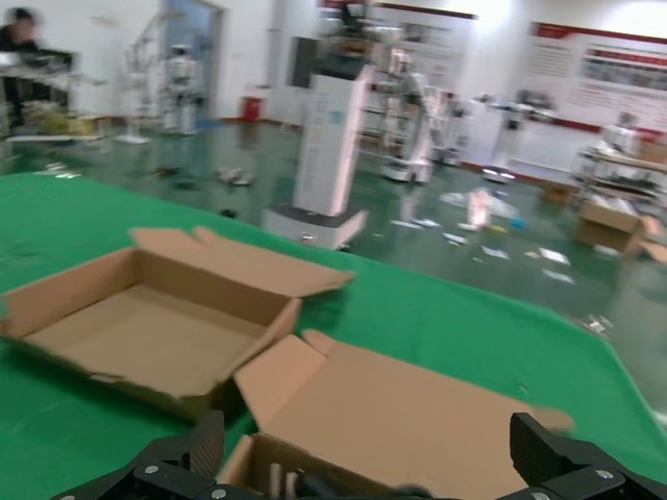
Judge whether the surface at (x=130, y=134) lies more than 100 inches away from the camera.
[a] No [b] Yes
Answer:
[b] Yes
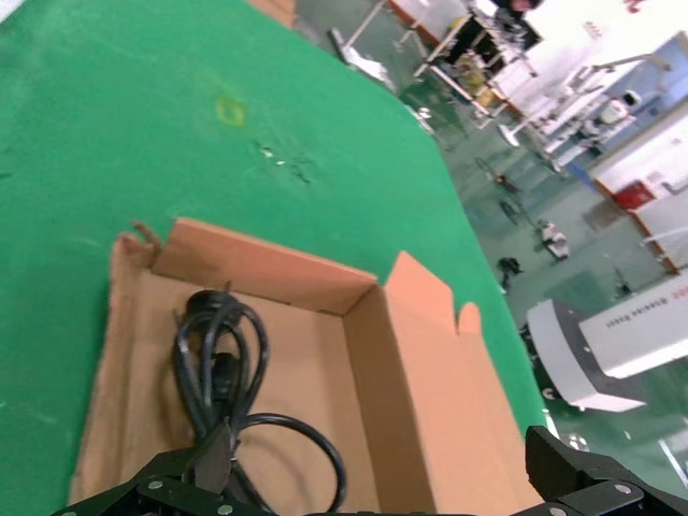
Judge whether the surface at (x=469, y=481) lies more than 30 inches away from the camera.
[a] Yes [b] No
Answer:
[b] No
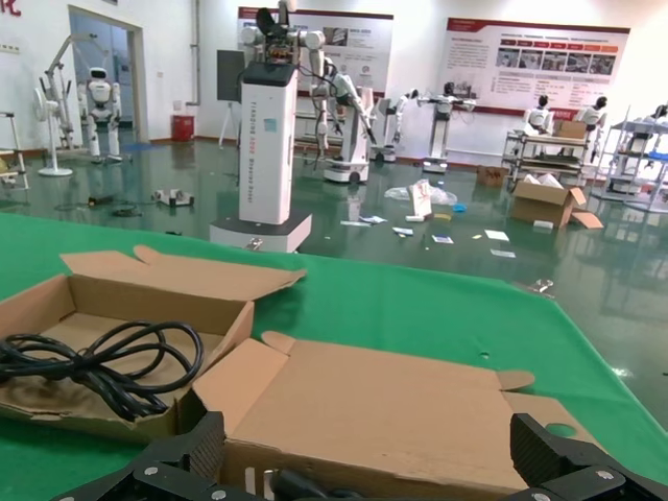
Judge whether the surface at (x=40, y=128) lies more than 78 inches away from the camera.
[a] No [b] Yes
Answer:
[b] Yes
